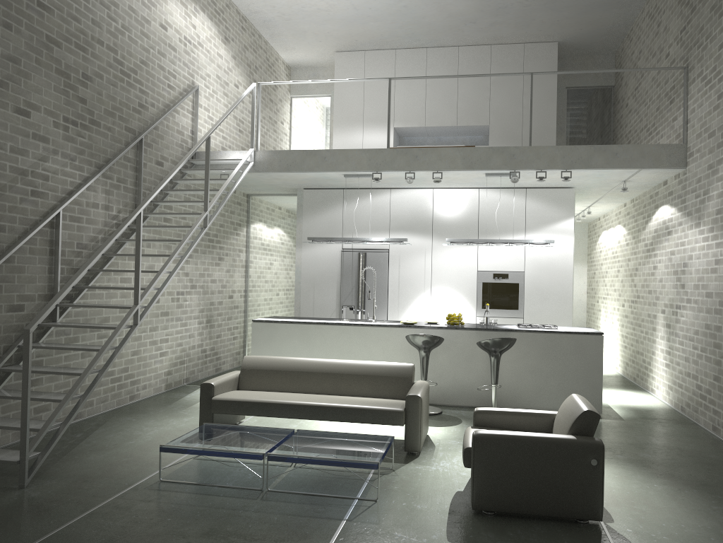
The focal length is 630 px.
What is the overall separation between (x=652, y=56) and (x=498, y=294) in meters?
4.21

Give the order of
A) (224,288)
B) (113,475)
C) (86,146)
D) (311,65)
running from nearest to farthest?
(113,475) < (86,146) < (224,288) < (311,65)

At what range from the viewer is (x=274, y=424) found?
656 cm

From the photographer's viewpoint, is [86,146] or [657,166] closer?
[86,146]

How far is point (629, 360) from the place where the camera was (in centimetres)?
1038

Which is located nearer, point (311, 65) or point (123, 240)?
point (123, 240)

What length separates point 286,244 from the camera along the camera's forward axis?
10.9 metres

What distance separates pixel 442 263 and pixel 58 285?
555cm

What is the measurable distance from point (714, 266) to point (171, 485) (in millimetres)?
5801

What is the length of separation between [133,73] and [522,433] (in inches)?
236

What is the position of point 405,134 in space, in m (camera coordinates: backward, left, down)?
(-12.60, -0.89, -2.75)

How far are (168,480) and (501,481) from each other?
7.94 feet

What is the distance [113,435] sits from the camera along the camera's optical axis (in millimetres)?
5961

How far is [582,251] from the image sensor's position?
48.4 feet

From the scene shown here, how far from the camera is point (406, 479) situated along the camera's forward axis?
4834mm

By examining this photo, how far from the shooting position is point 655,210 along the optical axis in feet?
29.5

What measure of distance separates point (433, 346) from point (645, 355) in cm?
403

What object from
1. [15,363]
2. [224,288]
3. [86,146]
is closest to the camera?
[15,363]

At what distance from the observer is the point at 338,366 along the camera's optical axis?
632 centimetres

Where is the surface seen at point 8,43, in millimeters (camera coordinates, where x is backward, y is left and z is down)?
(-5421, 3054, -1972)

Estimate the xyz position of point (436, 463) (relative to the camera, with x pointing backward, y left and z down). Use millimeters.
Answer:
(-5287, -635, 1619)

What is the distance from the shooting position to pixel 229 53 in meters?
10.1
